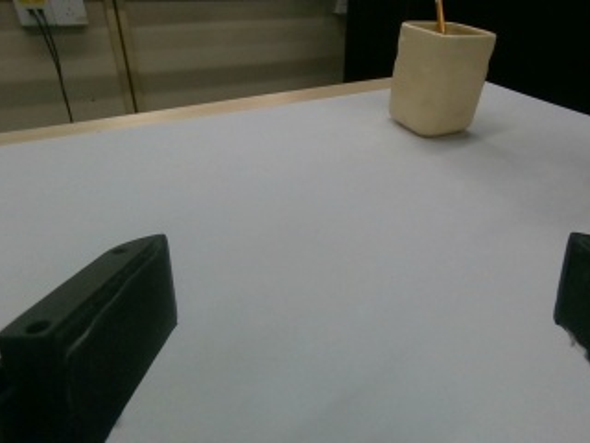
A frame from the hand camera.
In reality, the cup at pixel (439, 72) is 3.9 in wide.
